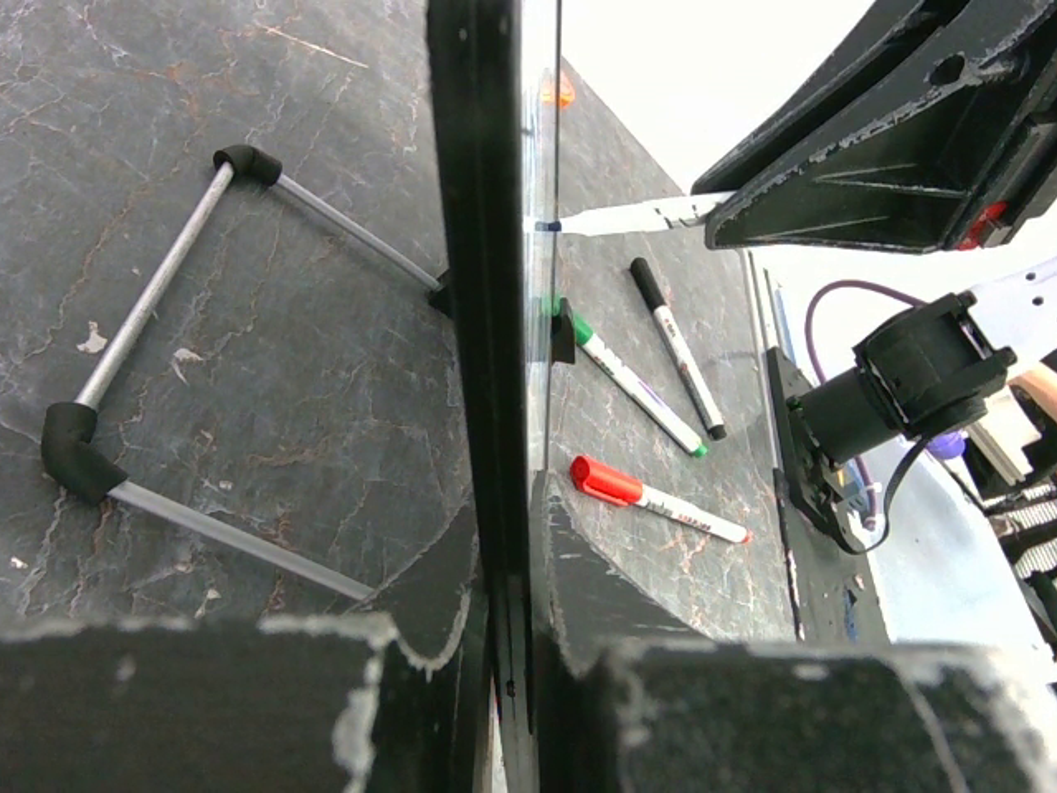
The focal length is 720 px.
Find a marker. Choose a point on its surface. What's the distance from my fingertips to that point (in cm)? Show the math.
Where the fingertips would meet: at (512, 488), depth ≈ 14.9 cm
Marker: at (687, 367), depth ≈ 47.2 cm
Ahead = object depth − fingertip depth = 47.2 − 14.9 = 32.3 cm
Right of the fingertips ≈ 11.1 cm
Down from the fingertips ≈ -4.0 cm
Total distance = √(ahead² + right² + down²) = √(32.3² + 11.1² + (-4.0)²) = 34.4 cm
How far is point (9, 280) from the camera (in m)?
0.18
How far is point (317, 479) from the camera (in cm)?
22.1
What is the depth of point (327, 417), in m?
0.24
